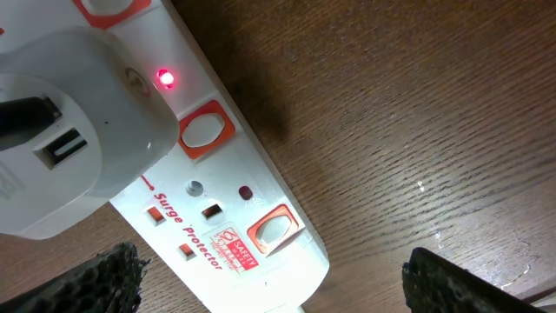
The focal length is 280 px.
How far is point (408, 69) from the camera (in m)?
0.130
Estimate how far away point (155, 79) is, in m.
0.103
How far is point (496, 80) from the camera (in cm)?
13.3
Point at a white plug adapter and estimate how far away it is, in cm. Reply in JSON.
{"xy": [70, 138], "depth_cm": 7.4}
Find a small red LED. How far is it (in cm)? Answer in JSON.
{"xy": [163, 78], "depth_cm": 10.3}
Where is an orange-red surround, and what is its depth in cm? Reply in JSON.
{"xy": [224, 126], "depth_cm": 11.3}
